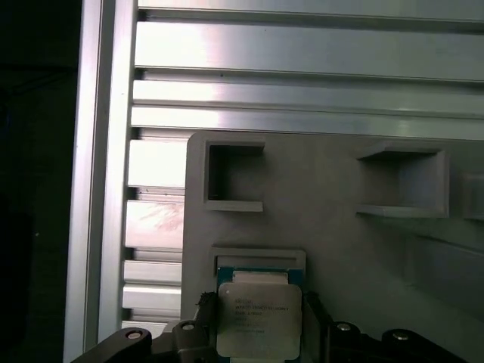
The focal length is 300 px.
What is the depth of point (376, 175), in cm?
18.8
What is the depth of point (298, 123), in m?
0.20
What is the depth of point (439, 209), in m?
0.15
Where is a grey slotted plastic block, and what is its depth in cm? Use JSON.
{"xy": [416, 168], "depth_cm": 16.8}
